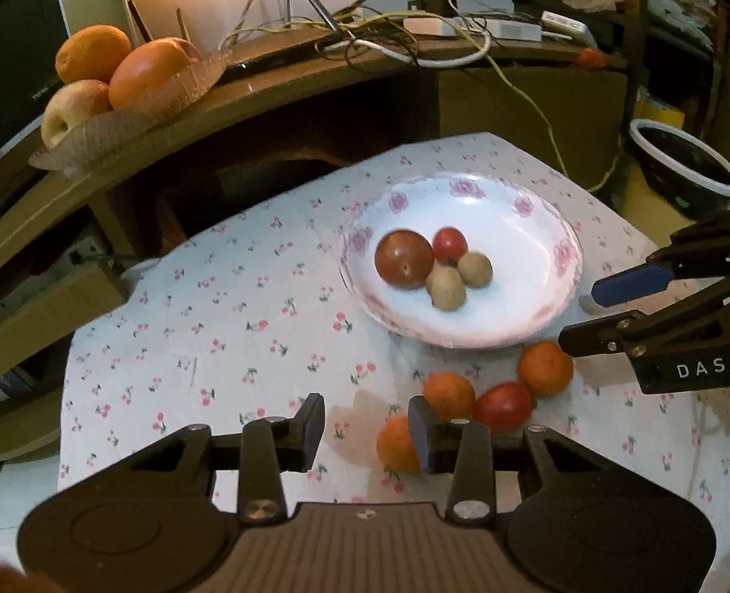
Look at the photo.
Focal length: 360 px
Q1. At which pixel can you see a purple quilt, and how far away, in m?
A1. This image doesn't seem to have a purple quilt in it.

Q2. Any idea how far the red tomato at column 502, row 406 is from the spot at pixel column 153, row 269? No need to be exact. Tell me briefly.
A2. The distance is about 0.35 m.

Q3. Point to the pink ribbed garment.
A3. I'd need a view that shows the pink ribbed garment, and this one doesn't.

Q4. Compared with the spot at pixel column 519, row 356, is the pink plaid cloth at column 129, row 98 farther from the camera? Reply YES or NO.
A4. The camera can't see the pink plaid cloth from here.

